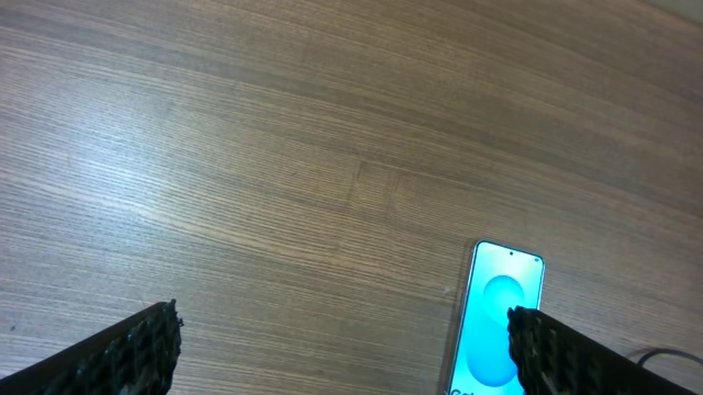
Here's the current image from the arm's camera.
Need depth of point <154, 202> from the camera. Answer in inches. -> 11.1
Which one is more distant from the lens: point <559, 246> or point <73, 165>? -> point <559, 246>
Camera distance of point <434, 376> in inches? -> 11.9
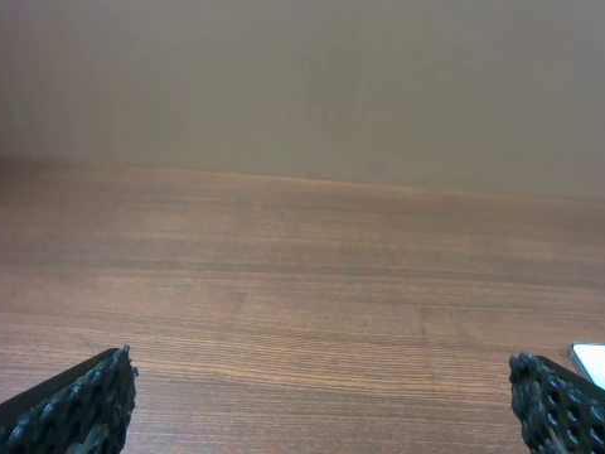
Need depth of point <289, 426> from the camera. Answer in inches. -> 10.7
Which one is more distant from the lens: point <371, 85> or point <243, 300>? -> point <371, 85>
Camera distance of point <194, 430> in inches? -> 10.6
